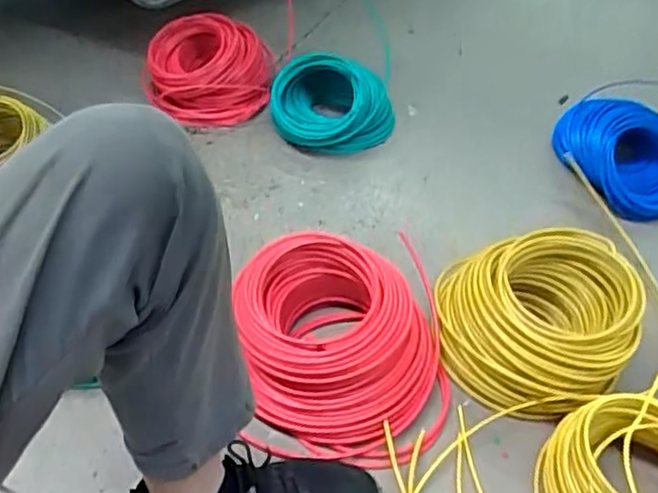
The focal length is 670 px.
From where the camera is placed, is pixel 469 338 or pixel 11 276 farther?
pixel 469 338

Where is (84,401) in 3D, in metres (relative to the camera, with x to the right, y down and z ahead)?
(-0.299, 0.190, 0.812)

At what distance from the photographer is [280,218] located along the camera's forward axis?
1.08m

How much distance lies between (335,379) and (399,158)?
1.663 ft

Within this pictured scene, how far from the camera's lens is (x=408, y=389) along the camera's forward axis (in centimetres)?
83.9

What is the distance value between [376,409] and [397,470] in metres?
0.07

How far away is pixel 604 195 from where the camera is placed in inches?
43.48

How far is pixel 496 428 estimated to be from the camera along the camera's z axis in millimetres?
839

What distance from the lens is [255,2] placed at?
146.3 cm

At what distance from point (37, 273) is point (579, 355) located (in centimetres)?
66.6

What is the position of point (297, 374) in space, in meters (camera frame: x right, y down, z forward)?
(-0.038, 0.150, 0.791)

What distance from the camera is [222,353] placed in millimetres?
538

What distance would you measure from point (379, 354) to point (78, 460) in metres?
0.37

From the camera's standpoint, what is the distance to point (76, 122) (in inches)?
15.03

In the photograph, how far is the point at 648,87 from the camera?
4.206 feet

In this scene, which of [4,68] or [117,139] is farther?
[4,68]

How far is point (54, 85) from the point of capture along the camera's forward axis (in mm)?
1302

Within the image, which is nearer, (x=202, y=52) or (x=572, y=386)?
(x=572, y=386)

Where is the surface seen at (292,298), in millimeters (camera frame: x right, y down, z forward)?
(-50, 72, 918)

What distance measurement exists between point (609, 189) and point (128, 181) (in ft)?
3.11

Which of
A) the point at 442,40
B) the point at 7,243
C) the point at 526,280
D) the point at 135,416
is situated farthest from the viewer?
the point at 442,40

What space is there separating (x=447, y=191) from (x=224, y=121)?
415mm

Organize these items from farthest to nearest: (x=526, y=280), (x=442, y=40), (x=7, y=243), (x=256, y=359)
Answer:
(x=442, y=40)
(x=526, y=280)
(x=256, y=359)
(x=7, y=243)
